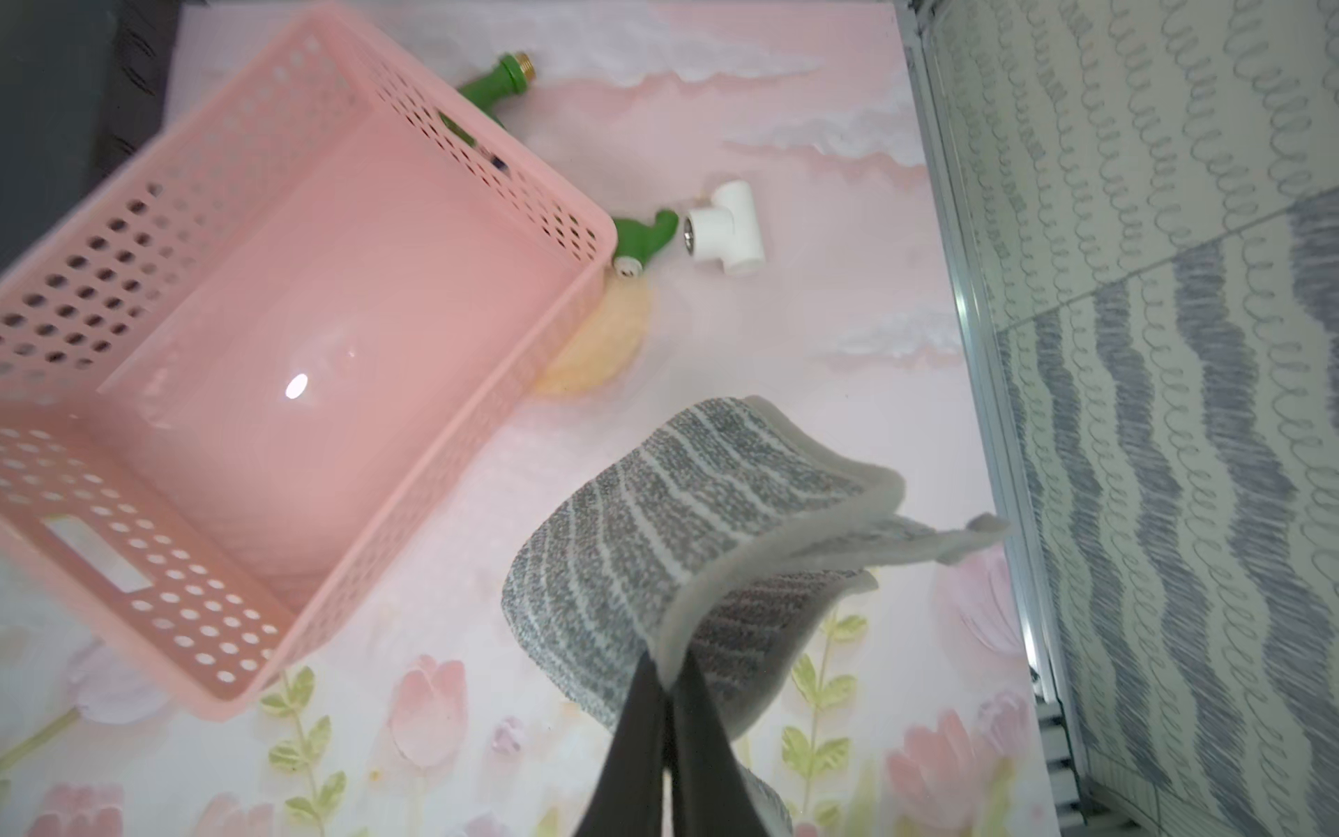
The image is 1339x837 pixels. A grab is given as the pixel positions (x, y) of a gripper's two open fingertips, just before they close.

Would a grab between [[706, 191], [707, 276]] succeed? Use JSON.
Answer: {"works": true}

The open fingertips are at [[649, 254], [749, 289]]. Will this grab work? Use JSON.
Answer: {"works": false, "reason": "slips"}

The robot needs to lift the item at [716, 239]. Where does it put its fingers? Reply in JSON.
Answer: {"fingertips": [[675, 219], [771, 262]]}

